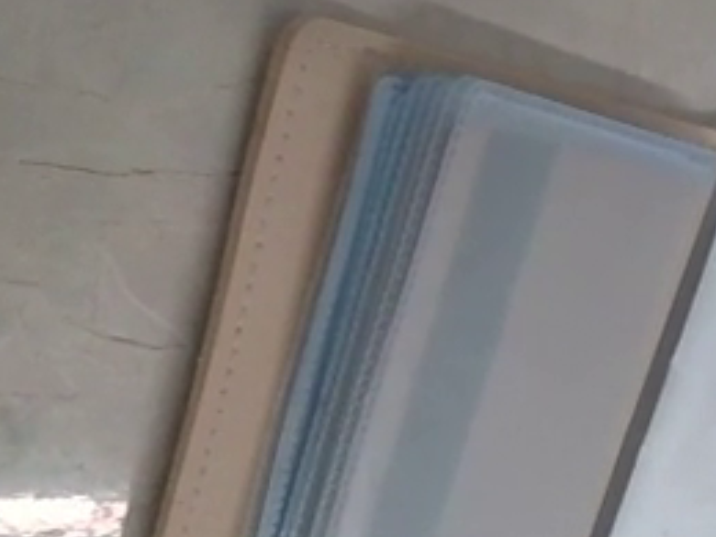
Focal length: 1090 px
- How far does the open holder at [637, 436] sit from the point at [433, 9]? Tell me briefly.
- distance from the point at [433, 9] to the open holder at [637, 436] is roughly 8.3 centimeters
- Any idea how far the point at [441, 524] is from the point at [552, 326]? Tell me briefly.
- Measured point to point, the point at [441, 524] and the point at [552, 326] are 3.5 centimeters apart.
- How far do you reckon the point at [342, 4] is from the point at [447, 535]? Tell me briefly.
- Taking depth into account, the point at [342, 4] and the point at [447, 535] are 8.2 centimeters apart.
